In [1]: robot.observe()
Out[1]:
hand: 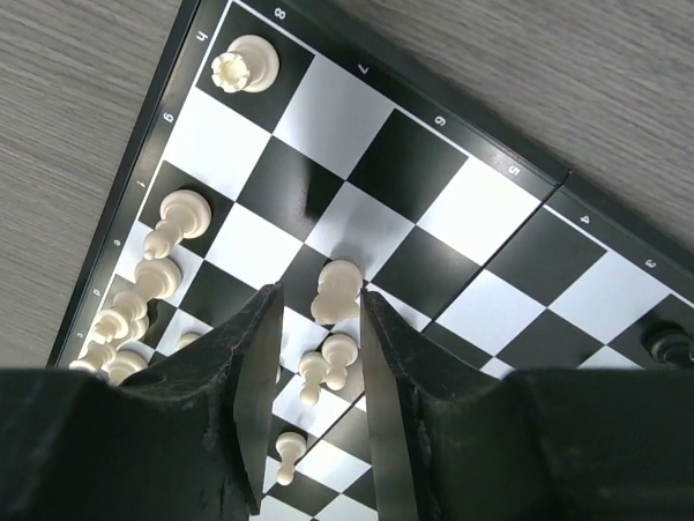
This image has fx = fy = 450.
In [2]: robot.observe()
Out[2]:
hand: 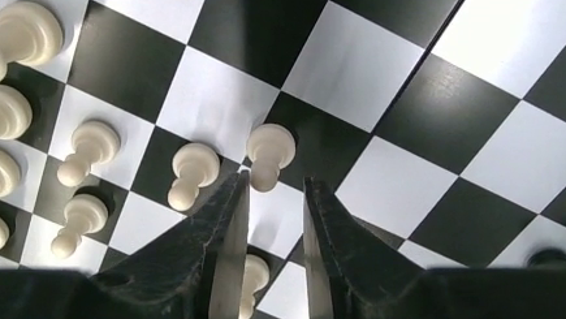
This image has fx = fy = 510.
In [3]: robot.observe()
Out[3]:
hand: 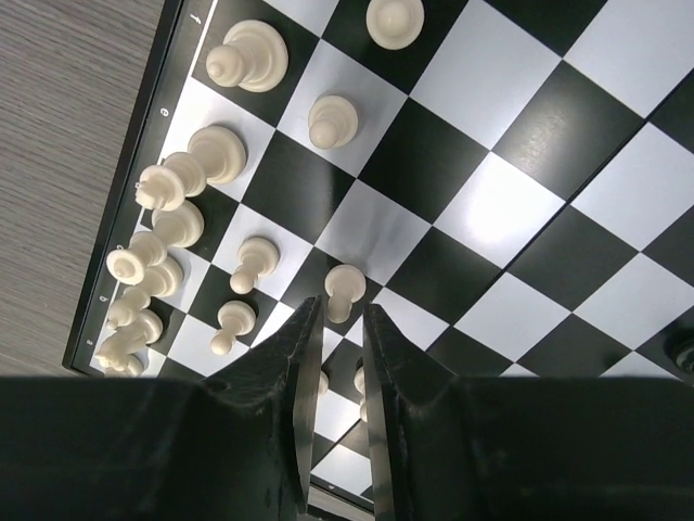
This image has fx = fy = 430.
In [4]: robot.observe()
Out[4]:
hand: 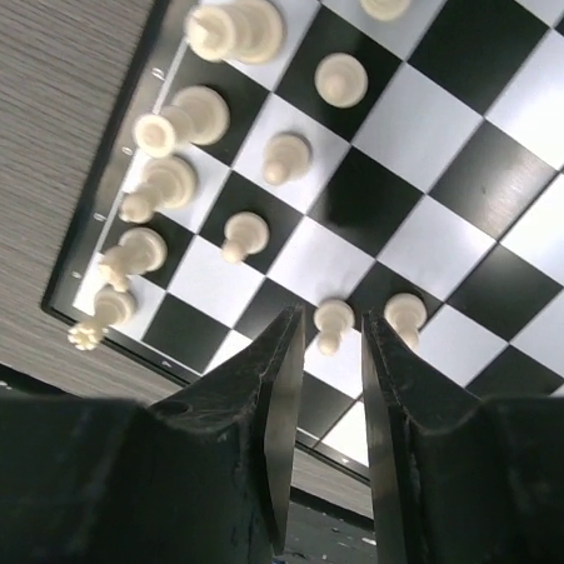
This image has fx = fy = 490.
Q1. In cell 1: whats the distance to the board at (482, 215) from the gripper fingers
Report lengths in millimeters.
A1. 68

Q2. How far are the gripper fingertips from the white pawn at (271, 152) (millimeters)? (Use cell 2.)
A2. 13

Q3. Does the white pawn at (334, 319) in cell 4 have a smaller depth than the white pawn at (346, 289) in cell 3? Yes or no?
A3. No

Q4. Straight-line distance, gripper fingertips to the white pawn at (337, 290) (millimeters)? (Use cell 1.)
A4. 23

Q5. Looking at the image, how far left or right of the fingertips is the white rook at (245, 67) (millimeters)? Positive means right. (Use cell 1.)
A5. -21

